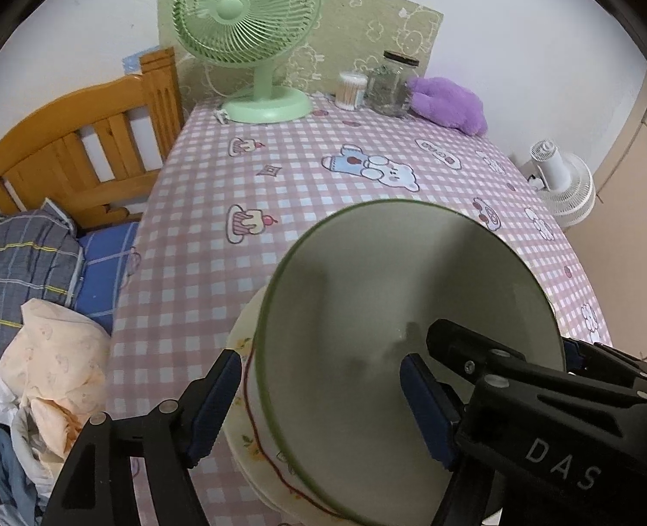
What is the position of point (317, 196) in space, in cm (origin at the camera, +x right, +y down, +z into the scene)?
(-0.7, -7.7, 29.9)

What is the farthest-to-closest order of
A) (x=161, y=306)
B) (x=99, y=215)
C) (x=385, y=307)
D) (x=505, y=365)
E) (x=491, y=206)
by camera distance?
(x=99, y=215) > (x=491, y=206) > (x=161, y=306) > (x=385, y=307) > (x=505, y=365)

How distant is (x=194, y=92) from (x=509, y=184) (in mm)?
694

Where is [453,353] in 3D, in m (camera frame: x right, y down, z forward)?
(0.053, 0.035, 0.094)

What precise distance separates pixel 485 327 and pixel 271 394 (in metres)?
0.105

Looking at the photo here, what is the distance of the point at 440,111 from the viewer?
1.582 ft

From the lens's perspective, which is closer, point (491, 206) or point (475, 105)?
point (491, 206)

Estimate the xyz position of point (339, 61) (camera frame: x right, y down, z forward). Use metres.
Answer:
(0.036, -0.445, 0.460)

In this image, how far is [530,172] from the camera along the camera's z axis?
65.5cm

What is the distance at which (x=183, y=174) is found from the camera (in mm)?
298

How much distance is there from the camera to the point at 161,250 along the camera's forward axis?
0.751 feet

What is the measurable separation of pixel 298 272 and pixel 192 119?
18.41 inches

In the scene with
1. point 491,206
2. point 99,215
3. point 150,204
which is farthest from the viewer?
point 99,215

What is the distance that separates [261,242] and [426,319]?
174 mm

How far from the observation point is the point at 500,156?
501 mm

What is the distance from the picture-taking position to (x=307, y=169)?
32.8 cm

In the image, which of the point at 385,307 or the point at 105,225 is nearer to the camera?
the point at 385,307

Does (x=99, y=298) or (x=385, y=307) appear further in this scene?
(x=99, y=298)

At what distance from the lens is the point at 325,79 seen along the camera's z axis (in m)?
0.496

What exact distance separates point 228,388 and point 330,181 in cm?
27.8

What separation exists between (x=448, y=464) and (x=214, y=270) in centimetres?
22.4

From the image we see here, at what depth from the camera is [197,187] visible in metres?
0.286

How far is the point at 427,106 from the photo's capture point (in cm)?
48.4
